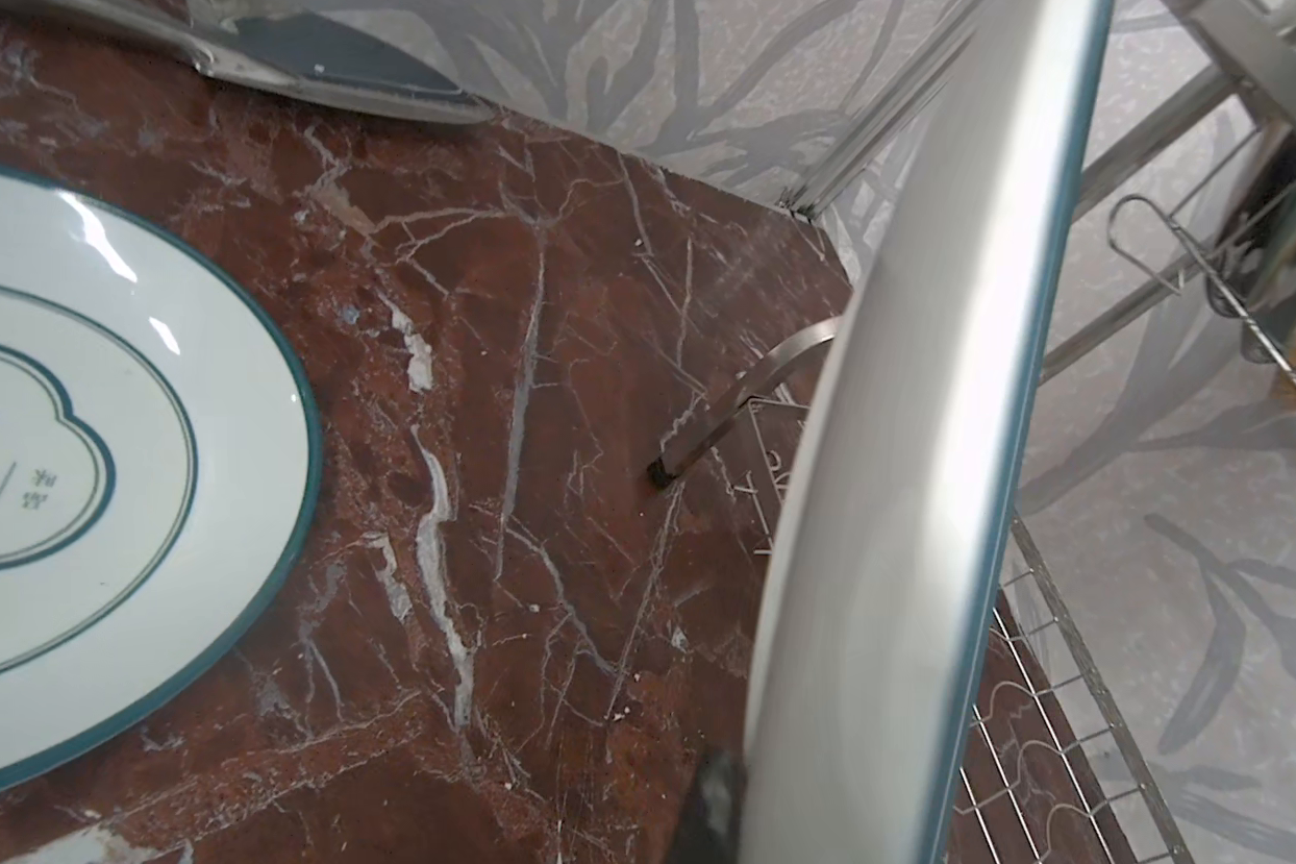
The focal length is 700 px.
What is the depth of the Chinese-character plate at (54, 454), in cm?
22.9
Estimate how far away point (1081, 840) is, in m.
0.497
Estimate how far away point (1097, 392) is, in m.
0.615
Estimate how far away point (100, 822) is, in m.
0.200
